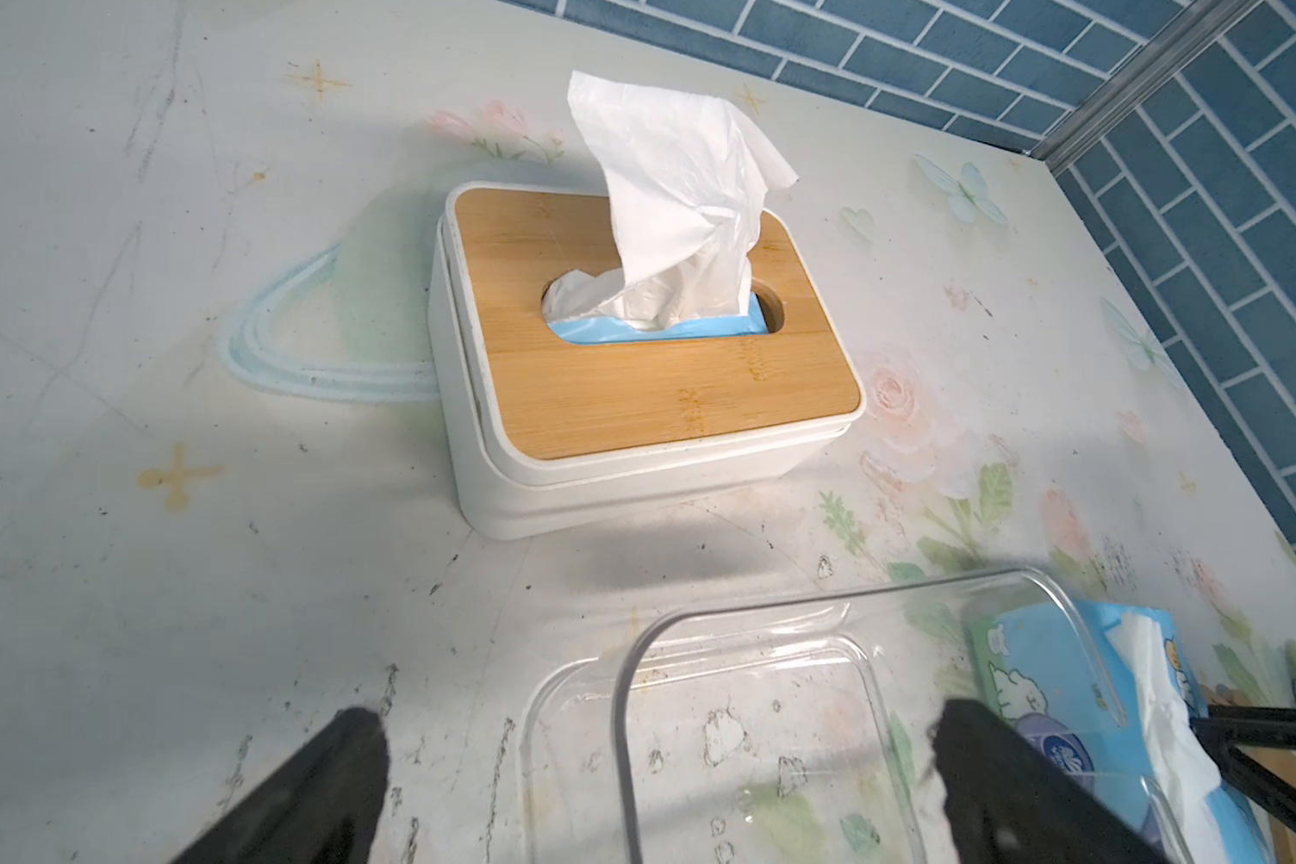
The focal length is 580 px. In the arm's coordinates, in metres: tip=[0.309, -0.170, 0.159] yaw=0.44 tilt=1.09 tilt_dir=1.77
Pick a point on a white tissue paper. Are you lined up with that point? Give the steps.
White tissue paper: pixel (688, 162)
Going straight down, the gripper lands at: (489, 749)
Gap right in the picture ≈ 0.015 m
Gap up in the picture ≈ 0.152 m
Picture right, in the arm's axes = (cos(yaw), sin(yaw)) = (cos(0.44), sin(0.44)) = (0.905, 0.426)
Picture up, in the arm's axes = (-sin(yaw), cos(yaw)) = (-0.426, 0.905)
Move = gap right × picture right + gap up × picture up = 0.015 × (0.905, 0.426) + 0.152 × (-0.426, 0.905) = (-0.051, 0.144) m
Target = tip + move = (0.309, -0.170) + (-0.051, 0.144) = (0.258, -0.026) m
Distance to move = √((-0.051)² + 0.144²) = 0.153 m
Lined up (within 0.02 m)? 0.153 ≥ 0.02, so no
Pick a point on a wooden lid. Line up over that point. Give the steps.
Wooden lid: pixel (585, 399)
Going straight down, the gripper lands at: (489, 749)
Gap right in the picture ≈ 0.005 m
Gap up in the picture ≈ 0.099 m
Picture right, in the arm's axes = (cos(yaw), sin(yaw)) = (cos(0.44), sin(0.44)) = (0.905, 0.426)
Picture up, in the arm's axes = (-sin(yaw), cos(yaw)) = (-0.426, 0.905)
Move = gap right × picture right + gap up × picture up = 0.005 × (0.905, 0.426) + 0.099 × (-0.426, 0.905) = (-0.038, 0.092) m
Target = tip + move = (0.309, -0.170) + (-0.038, 0.092) = (0.271, -0.078) m
Distance to move = √((-0.038)² + 0.092²) = 0.100 m
Lined up before moving (within 0.02 m)? 0.100 ≥ 0.02, so no
